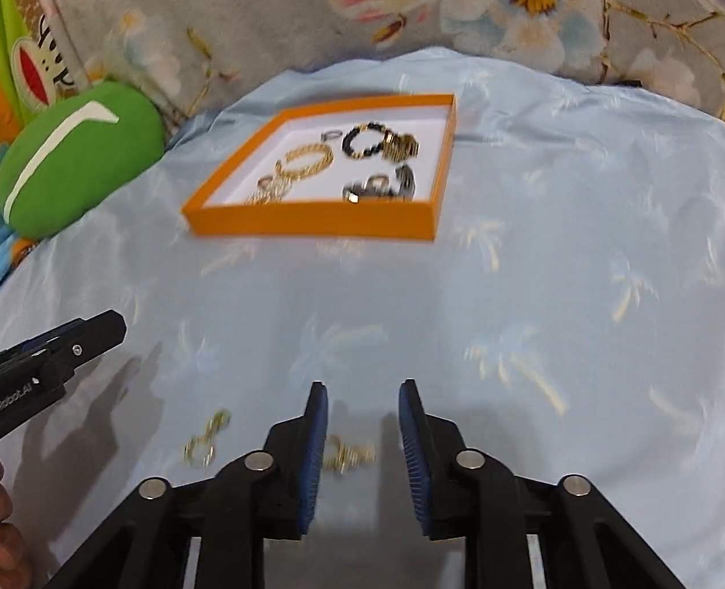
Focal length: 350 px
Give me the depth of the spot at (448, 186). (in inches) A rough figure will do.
10 inches.
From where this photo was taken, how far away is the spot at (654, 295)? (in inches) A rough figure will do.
6 inches.
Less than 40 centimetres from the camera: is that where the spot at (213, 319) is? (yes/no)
Yes.
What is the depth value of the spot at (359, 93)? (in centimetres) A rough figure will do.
37 centimetres.
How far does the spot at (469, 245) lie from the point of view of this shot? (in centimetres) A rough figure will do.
21 centimetres.
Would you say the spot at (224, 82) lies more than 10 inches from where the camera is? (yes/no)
Yes.
